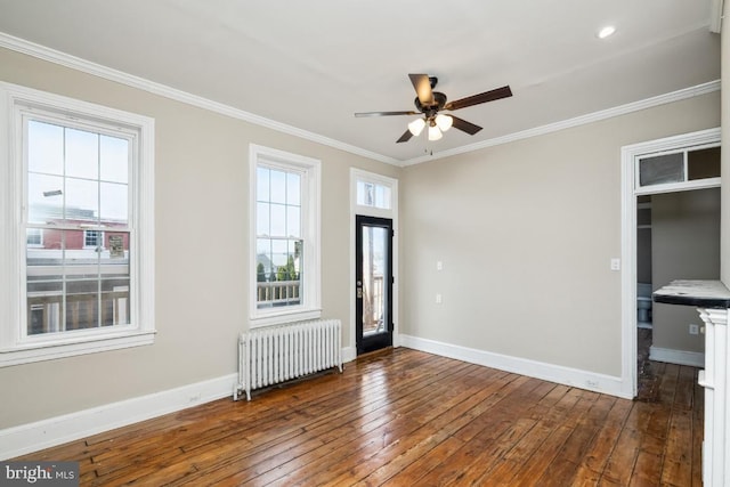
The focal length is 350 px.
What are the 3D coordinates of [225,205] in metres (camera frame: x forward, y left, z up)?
(3.59, 1.43, 0.39)

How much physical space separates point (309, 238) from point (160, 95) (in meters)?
2.13

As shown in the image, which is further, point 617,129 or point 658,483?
point 617,129

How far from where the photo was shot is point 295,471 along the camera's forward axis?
7.63 ft

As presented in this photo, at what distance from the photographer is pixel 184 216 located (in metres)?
3.31

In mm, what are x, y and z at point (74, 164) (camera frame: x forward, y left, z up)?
(2854, 2365, 641)

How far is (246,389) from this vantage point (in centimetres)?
348

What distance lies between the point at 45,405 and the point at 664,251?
22.1 ft

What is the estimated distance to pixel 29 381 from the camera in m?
2.55

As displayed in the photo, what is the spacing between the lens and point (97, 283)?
2.95m

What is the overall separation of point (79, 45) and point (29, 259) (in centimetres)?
163

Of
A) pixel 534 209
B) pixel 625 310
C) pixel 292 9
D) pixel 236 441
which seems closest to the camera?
pixel 292 9

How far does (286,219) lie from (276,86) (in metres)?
1.59

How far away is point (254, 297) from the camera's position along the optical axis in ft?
12.5

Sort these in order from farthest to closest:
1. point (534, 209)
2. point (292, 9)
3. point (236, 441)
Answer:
point (534, 209) → point (236, 441) → point (292, 9)

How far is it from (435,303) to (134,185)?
3919 mm

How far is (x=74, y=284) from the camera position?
2.84 metres

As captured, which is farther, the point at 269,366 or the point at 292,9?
the point at 269,366

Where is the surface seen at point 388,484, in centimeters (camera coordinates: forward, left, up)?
(220, -15, -151)

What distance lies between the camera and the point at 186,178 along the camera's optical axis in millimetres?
3324

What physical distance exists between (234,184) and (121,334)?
170 centimetres

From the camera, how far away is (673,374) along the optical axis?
4.12 meters

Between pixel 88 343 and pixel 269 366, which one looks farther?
pixel 269 366
